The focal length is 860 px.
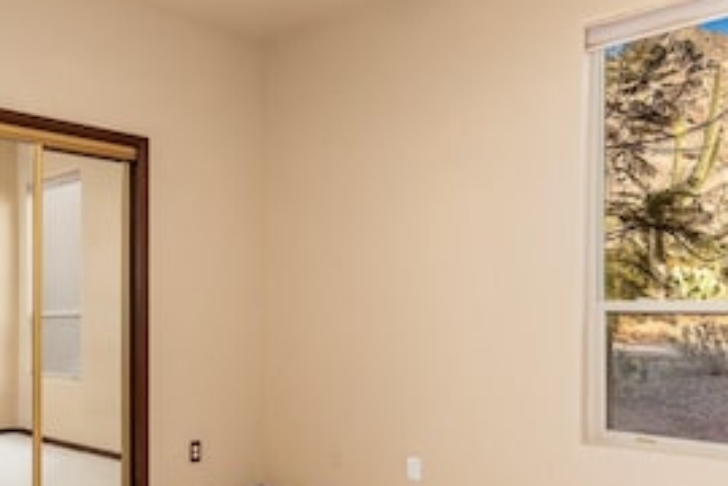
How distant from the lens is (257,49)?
5.09 m

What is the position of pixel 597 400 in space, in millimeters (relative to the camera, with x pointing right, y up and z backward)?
(958, -676, -3773)

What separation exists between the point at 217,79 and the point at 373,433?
2.13 meters

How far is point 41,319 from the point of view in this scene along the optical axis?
3.89 m

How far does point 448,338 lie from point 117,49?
218 cm

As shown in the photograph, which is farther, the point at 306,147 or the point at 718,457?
the point at 306,147

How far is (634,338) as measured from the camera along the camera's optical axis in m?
3.73

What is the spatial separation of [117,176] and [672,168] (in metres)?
2.54

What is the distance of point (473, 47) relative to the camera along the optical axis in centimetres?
418

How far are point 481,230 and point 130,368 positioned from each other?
186 centimetres

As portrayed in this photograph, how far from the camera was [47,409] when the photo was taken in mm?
3879

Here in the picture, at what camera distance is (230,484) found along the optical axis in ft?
15.5

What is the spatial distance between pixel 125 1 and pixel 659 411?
10.3 ft

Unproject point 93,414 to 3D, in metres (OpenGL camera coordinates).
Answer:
(-1.36, -0.86, -4.10)

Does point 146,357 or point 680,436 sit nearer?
point 680,436

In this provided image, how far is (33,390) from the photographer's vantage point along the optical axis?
3.82 metres

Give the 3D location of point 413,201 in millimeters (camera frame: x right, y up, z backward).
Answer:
(221, 196, -4341)

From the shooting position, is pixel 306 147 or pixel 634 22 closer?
pixel 634 22

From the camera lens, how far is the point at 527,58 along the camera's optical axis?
4.00 meters

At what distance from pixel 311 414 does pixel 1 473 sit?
1.72 meters

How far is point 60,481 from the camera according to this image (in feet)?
12.8
